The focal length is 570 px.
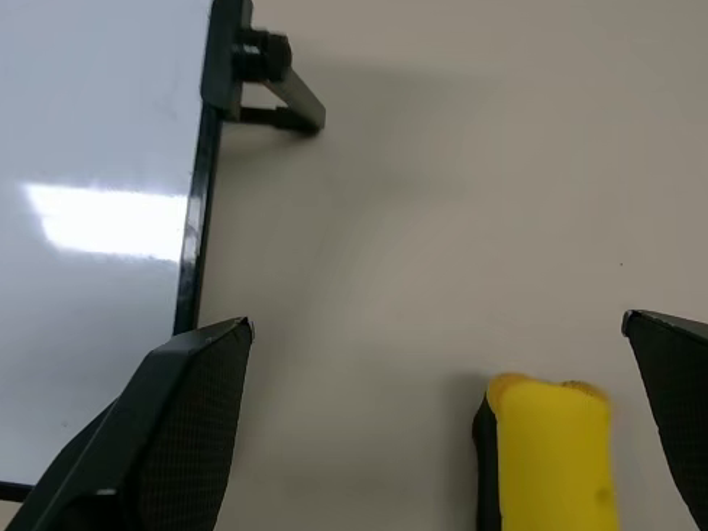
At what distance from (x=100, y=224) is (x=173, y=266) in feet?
0.079

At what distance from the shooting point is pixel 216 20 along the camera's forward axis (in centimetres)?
16.1

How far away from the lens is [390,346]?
200 millimetres

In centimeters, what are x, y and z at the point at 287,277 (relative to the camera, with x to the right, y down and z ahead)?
(-2.4, 0.4, 21.1)

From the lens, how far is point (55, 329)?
163mm

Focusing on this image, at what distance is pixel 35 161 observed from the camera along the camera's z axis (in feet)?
0.546

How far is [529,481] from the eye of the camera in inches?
5.98

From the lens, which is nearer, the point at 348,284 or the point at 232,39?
the point at 232,39

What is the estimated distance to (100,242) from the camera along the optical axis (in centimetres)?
16.4

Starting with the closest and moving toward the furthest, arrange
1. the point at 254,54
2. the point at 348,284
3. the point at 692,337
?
the point at 692,337, the point at 254,54, the point at 348,284

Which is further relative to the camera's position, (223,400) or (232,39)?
(232,39)

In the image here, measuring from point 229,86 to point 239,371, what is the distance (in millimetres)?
92

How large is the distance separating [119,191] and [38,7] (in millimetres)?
58

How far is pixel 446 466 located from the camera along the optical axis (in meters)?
0.179

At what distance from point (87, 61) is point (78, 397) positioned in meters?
0.095

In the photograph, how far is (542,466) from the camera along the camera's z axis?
0.501 feet

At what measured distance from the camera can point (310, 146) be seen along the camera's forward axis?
255mm

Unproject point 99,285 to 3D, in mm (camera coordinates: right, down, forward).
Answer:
(-72, 6, 163)

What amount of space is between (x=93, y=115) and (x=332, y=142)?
11.3 centimetres

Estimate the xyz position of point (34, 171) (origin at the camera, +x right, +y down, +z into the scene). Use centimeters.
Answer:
(-9.1, -2.7, 16.6)

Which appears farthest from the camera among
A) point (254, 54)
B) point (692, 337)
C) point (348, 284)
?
point (348, 284)

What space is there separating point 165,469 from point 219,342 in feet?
0.080
